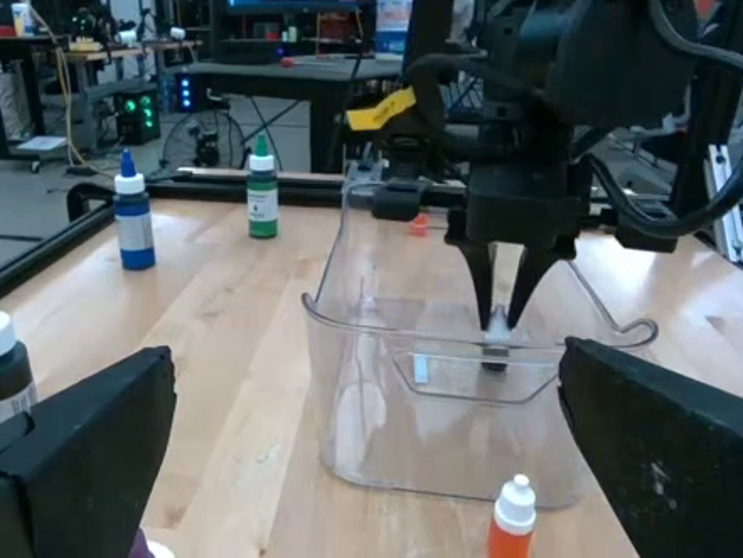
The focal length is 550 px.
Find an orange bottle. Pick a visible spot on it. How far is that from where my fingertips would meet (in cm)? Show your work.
Where the fingertips would meet: at (363, 355), depth ~ 11.0 cm
Orange bottle: at (516, 504), depth ~ 23.4 cm
Forward = object depth - fingertip depth = 23.4 - 11.0 = 12.4 cm
Right of the fingertips ~ 7.8 cm
Down from the fingertips ~ 8.7 cm
Distance = sqrt(forward**2 + right**2 + down**2) = sqrt(12.4**2 + 7.8**2 + 8.7**2) = 17.0 cm
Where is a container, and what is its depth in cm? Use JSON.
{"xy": [437, 423], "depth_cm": 28.1}
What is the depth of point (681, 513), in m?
0.07
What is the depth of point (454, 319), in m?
0.46
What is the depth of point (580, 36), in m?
0.23
